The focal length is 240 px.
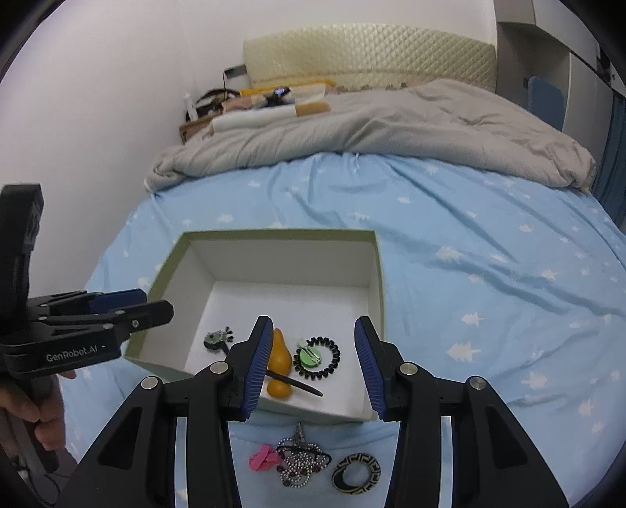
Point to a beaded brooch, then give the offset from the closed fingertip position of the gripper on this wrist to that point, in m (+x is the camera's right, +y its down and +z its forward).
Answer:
(299,465), offset (-0.013, 0.172, 0.051)

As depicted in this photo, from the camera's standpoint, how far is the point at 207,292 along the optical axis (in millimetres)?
346

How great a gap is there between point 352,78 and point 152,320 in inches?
66.78

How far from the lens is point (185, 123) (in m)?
1.31

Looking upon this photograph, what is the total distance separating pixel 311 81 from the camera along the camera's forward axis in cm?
125.9

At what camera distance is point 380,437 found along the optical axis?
0.19 m

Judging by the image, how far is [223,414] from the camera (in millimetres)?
62

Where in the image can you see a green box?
[377,281]

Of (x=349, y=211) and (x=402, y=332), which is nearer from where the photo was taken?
(x=402, y=332)

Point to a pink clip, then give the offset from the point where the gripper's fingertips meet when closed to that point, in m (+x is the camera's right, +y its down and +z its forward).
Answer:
[261, 457], offset (-0.053, 0.169, 0.056)

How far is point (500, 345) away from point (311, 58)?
172.7 cm

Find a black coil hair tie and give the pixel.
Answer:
[328,358]

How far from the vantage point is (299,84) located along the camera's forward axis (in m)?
1.24

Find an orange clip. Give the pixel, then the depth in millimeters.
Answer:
[279,361], 255 millimeters

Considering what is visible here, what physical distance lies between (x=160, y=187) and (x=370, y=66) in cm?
143.8

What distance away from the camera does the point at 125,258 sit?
45.6 cm

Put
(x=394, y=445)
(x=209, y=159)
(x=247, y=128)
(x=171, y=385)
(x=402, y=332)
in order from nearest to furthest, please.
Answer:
(x=171, y=385) < (x=394, y=445) < (x=402, y=332) < (x=209, y=159) < (x=247, y=128)

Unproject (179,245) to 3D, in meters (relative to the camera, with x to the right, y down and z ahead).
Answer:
(-0.170, -0.020, 0.279)

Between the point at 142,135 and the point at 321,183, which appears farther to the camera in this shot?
the point at 142,135

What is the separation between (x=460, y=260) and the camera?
312 mm

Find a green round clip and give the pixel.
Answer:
(307, 356)

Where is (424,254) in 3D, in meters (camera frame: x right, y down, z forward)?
(0.173, -0.010, 0.341)

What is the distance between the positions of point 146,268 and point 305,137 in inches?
19.51
